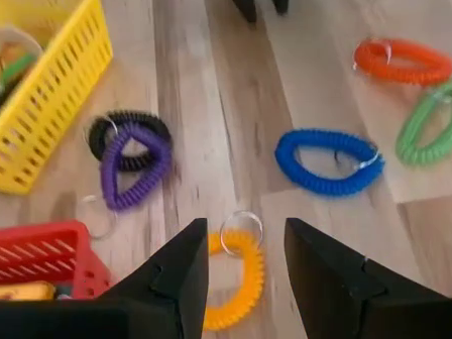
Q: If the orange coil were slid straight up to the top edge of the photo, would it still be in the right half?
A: yes
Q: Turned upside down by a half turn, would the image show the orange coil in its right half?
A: no
